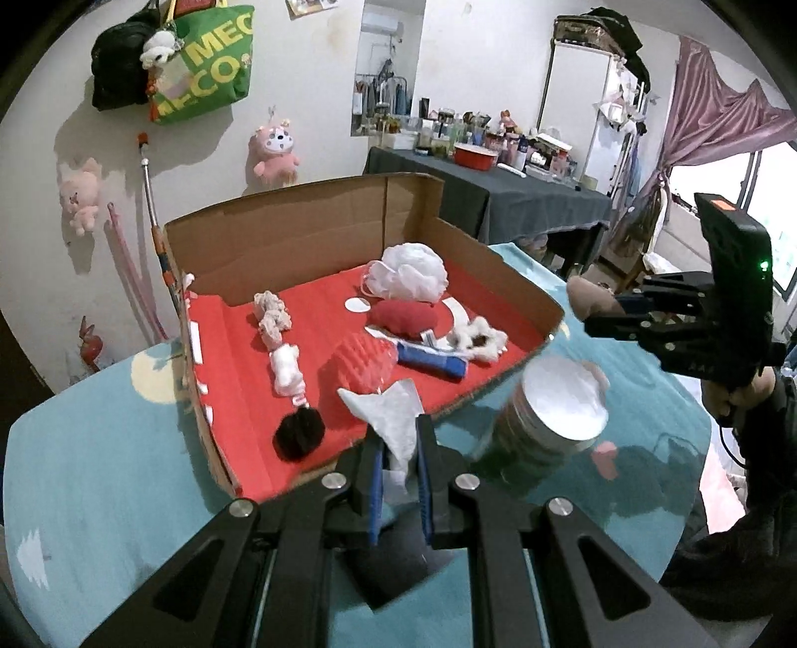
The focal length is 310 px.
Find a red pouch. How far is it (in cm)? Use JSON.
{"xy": [404, 317], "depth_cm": 32.5}
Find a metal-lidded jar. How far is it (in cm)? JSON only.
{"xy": [548, 414], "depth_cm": 13.6}
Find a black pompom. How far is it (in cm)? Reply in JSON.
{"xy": [299, 431], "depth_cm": 21.3}
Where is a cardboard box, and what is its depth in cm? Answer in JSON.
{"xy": [299, 220], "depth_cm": 33.0}
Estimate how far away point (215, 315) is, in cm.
29.5
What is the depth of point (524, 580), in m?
0.044
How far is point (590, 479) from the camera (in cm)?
23.2
